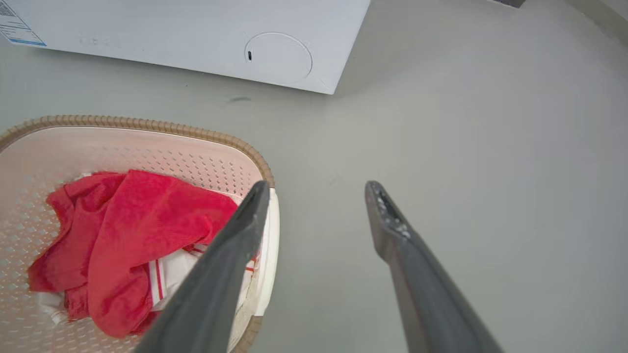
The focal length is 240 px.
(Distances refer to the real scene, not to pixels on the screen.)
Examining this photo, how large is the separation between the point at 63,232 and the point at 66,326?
0.382 ft

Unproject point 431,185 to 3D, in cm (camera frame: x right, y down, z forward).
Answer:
(25.4, 2.4, 51.0)

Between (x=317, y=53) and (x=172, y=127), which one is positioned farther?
(x=317, y=53)

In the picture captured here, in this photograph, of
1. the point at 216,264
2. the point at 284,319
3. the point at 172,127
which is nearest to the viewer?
the point at 216,264

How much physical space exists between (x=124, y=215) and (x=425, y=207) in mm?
499

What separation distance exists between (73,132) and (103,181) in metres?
0.089

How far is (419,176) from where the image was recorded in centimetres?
51.4

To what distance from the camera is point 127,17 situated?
0.362 metres

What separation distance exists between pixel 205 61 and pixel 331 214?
0.362 metres

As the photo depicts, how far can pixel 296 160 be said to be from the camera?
1.552 feet

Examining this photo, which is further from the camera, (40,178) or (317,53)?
(317,53)

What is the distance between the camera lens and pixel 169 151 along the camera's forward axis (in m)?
0.297

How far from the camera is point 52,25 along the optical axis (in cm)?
37.6

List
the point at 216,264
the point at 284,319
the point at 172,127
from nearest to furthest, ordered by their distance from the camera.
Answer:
the point at 216,264 → the point at 172,127 → the point at 284,319

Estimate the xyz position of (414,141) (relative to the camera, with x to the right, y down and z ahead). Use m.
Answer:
(0.235, -0.074, 0.550)

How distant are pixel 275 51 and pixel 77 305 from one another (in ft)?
1.488

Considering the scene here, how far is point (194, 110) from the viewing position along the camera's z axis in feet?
1.557

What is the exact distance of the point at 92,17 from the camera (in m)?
0.362

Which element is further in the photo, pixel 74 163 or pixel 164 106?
pixel 164 106

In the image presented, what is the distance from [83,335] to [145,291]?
88 mm

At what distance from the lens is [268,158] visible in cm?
46.1

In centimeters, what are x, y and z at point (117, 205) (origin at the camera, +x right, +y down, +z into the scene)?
(-24.5, 4.0, 29.9)

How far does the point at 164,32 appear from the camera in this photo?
385 millimetres
